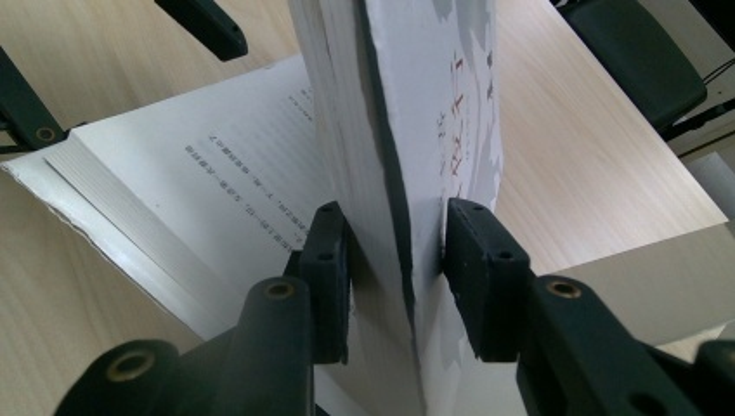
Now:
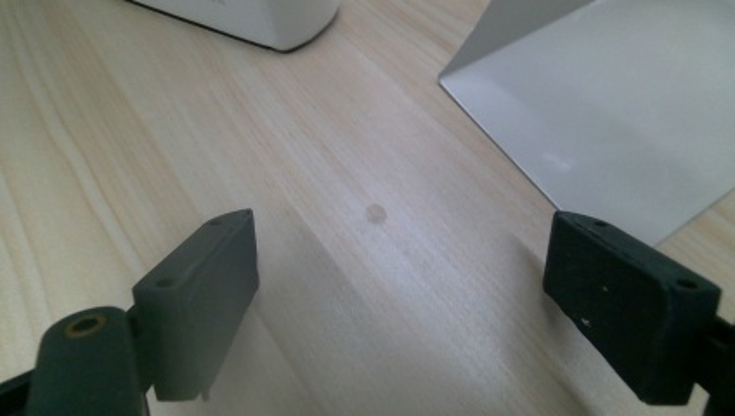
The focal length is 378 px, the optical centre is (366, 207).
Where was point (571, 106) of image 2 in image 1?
[466, 399]
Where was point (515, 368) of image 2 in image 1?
out of view
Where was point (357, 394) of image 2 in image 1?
out of view
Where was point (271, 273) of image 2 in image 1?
out of view
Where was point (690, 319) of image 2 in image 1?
on the gripper
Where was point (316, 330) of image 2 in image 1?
out of view
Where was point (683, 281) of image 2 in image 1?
on the gripper
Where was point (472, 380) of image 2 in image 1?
out of view
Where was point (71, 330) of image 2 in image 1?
on the gripper
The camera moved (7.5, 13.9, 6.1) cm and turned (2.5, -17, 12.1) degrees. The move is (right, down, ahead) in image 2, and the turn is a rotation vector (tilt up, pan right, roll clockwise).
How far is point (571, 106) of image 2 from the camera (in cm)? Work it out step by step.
Same point in image 1: (466, 399)
Lens distortion: small
Without the rotation = (466, 399) rotated by (-2.5, 17, -12.1) degrees = (655, 410)
Shift in y = 410 − 106 = 304 px
Pixels from centre = 410 − 207 = 203 px
Depth = (focal length × move down − pixels from centre × move ahead) ÷ shift = (378 × 13.9 − 203 × 6.1) ÷ 304 = (5254.2 − 1238.3) ÷ 304 = 4015.9 ÷ 304 = 13.2 cm
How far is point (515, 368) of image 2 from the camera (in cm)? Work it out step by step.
Same point in image 1: out of view, so can't triangulate
Estimated depth ≈ 9.4 cm
